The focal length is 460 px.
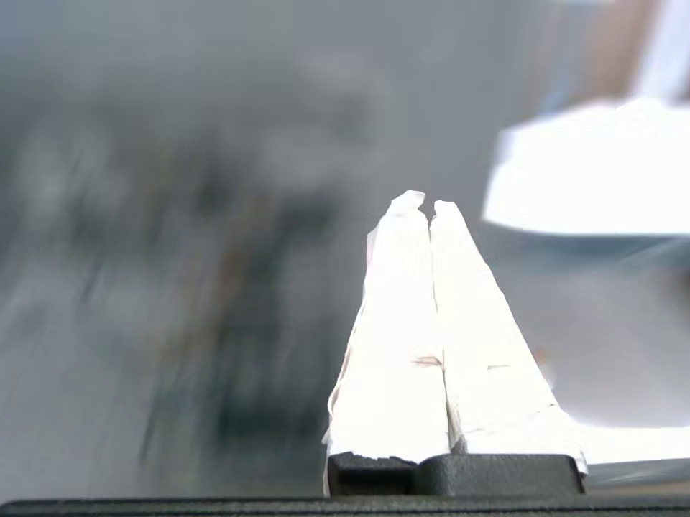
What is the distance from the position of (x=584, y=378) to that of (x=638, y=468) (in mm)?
156

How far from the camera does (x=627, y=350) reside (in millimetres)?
592

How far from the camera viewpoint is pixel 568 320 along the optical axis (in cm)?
63.8

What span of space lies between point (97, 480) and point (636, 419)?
54.5 cm

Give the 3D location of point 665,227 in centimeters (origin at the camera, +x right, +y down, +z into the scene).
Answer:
(27.4, -2.6, 37.4)

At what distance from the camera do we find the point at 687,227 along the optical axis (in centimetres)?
37.5

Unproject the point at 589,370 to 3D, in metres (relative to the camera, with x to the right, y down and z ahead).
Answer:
(0.312, 0.144, 0.569)

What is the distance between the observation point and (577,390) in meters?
0.543

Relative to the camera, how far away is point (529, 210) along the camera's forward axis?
1.321 feet

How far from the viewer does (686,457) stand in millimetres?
421

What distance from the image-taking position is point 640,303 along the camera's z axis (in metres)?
0.621

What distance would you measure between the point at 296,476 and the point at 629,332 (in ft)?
1.678

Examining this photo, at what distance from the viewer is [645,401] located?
1.718 feet

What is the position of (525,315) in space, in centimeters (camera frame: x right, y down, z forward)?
(25.7, 8.2, 64.5)

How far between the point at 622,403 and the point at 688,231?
0.253 meters

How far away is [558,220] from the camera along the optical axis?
38.8 cm
